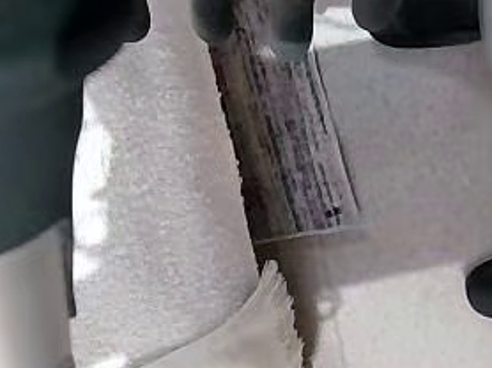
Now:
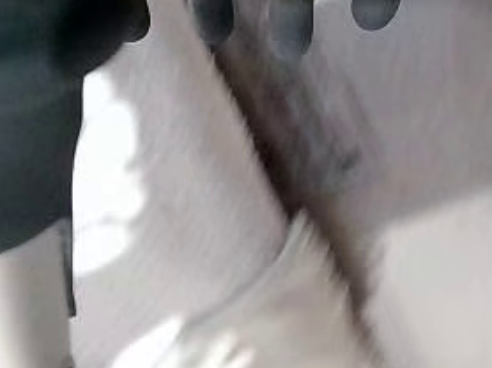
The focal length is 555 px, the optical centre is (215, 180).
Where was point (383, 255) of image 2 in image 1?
[344, 319]
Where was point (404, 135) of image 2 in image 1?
[383, 205]
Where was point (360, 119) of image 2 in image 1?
[344, 181]
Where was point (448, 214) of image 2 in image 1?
[411, 290]
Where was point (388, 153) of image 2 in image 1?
[365, 219]
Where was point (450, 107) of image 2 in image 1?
[432, 187]
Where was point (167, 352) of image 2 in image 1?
out of view
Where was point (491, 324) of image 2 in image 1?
out of view
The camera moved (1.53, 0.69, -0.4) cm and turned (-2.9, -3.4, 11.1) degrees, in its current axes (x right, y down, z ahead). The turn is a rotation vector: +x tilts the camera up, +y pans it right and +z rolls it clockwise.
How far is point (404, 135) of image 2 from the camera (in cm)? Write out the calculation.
Same point in image 1: (383, 205)
Lens distortion: small
Without the rotation = (383, 205) rotated by (2.9, 3.4, -11.1) degrees = (419, 141)
Parallax in x = 419 - 404 = 15 px
Pixels from centre = 419 - 215 = 204 px
Depth = (focal length · move right - pixels from centre · move ahead) / parallax = (555 · 1.53 - 204 · (-0.4)) / 15 = (849.15 - (-81.6)) / 15 = 930.75 / 15 = 62.0 cm
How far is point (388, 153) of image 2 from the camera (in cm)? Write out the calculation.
Same point in image 1: (365, 219)
Lens distortion: small
Without the rotation = (365, 219) rotated by (2.9, 3.4, -11.1) degrees = (403, 158)
Parallax in x = 403 - 388 = 15 px
Pixels from centre = 403 - 215 = 188 px
Depth = (focal length · move right - pixels from centre · move ahead) / parallax = (555 · 1.53 - 188 · (-0.4)) / 15 = (849.15 - (-75.2)) / 15 = 924.35 / 15 = 61.6 cm
